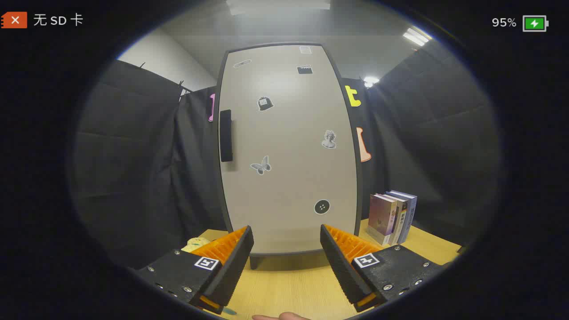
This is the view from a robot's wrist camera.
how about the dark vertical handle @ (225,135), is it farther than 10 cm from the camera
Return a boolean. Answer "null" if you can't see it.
true
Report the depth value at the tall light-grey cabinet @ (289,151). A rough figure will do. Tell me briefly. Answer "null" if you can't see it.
Relative to the camera, the tall light-grey cabinet @ (289,151) sits at a depth of 34 cm.
